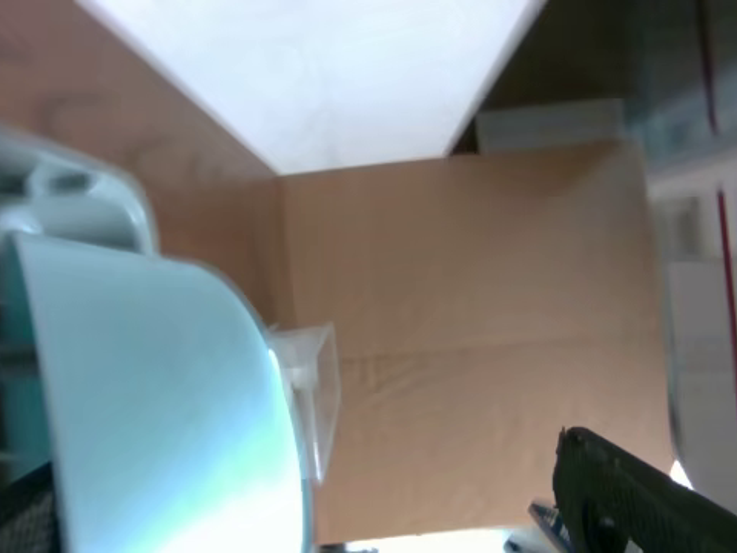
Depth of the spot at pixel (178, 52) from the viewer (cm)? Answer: Maybe 44.5cm.
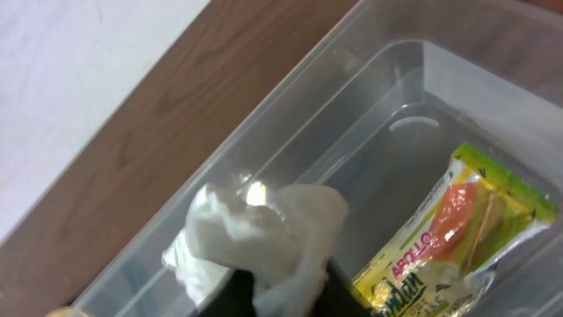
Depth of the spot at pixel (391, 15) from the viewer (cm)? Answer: Maybe 13.5cm.
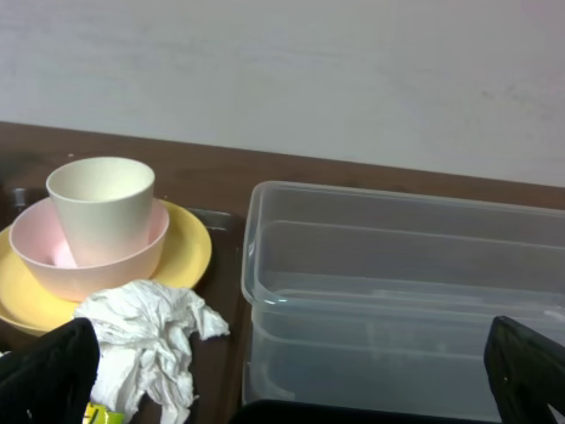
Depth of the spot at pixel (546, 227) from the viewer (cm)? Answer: Maybe 32.4cm.
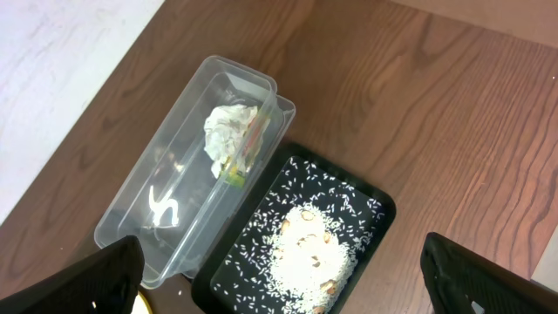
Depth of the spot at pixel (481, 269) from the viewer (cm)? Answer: Maybe 6.8cm.
